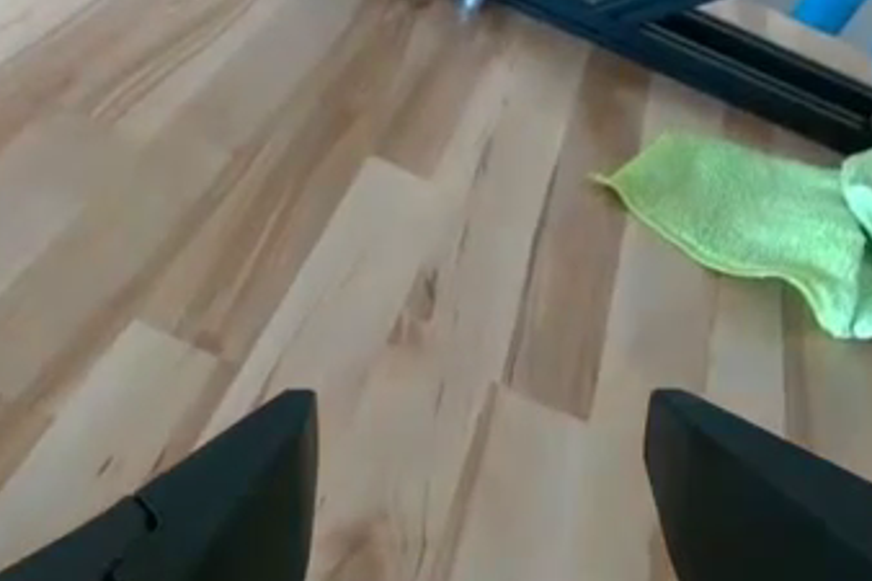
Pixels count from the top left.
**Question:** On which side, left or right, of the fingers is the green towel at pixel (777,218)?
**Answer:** right

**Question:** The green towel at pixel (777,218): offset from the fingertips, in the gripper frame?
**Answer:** right 7.2 inches, then down 2.5 inches, then forward 13.4 inches

